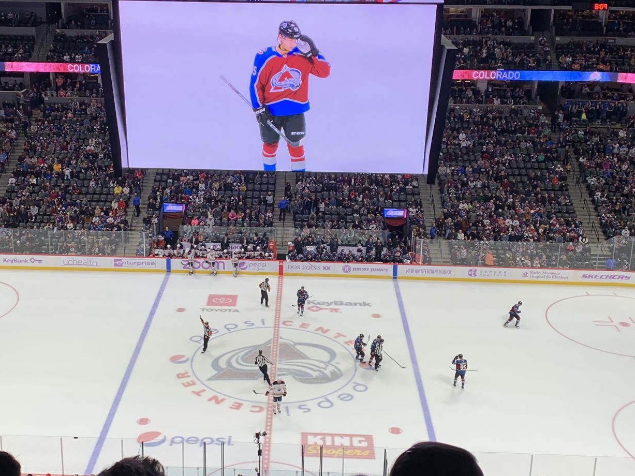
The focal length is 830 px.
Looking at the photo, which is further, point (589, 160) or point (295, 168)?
point (589, 160)

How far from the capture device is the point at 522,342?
26.8 metres

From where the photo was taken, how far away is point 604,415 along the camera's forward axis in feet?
72.0

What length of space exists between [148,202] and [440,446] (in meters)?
34.8

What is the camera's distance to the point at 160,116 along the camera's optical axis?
3160 centimetres

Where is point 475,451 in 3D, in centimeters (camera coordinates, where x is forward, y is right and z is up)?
(1916, 355, -483)

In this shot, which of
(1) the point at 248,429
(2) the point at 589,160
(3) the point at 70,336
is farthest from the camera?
(2) the point at 589,160

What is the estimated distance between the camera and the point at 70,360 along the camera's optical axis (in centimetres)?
2442

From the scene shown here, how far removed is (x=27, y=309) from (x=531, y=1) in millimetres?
28963

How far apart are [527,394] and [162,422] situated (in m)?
9.86

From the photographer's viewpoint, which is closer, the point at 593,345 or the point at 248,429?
the point at 248,429

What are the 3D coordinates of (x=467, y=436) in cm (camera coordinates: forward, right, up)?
(2064, 362, -482)

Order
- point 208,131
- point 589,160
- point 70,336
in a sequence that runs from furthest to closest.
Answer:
point 589,160 > point 208,131 > point 70,336

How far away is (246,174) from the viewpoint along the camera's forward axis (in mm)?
37571

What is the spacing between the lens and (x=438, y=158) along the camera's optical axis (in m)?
33.6

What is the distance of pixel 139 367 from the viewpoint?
2410cm

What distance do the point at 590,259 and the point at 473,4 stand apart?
16742mm

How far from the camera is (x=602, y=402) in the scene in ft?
74.7

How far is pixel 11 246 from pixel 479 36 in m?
24.8

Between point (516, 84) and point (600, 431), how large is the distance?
25804mm

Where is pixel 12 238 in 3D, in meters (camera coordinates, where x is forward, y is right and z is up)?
(32.66, -12.16, -0.01)

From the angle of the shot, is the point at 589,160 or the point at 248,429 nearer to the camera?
the point at 248,429

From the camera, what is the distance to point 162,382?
912 inches
